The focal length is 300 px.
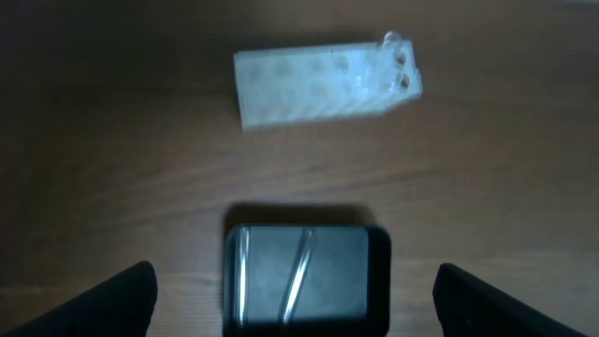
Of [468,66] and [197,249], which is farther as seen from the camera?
[468,66]

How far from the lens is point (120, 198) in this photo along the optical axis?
0.337m

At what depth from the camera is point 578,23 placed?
0.463 meters

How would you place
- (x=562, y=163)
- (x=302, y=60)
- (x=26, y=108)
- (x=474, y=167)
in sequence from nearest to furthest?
1. (x=302, y=60)
2. (x=26, y=108)
3. (x=474, y=167)
4. (x=562, y=163)

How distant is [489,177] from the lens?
42.0 centimetres

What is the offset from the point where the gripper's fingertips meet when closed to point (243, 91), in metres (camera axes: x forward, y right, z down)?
(0.186, -0.046, -0.108)

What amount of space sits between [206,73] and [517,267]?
0.491 m

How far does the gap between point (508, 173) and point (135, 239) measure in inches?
19.51

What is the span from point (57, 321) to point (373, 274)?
14.21 inches

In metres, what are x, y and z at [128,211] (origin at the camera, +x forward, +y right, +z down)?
(0.338, -0.184, 0.047)

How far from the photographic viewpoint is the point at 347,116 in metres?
0.389

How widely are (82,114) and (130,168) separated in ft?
0.256

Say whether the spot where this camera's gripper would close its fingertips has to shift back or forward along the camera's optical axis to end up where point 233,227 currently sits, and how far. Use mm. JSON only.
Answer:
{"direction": "forward", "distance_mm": 256}

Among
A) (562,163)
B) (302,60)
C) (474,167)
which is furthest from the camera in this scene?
(562,163)

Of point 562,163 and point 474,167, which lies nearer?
point 474,167

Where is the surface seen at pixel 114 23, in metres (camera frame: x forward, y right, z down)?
(0.345, -0.205, -0.167)

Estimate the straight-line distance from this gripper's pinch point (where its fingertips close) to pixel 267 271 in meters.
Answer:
0.275

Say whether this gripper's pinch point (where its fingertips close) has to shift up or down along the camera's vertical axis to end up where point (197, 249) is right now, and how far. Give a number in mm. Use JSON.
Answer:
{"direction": "down", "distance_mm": 56}

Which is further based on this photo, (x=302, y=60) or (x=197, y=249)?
(x=197, y=249)

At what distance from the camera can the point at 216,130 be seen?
0.360m

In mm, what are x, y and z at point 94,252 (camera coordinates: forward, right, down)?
(329, -217, 91)

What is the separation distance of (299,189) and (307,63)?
0.497 ft

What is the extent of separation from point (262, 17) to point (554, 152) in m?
0.459

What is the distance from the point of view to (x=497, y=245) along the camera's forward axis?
41.7 cm

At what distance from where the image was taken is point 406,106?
1.328 feet

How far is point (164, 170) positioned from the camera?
347 mm

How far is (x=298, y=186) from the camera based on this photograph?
1.223 ft
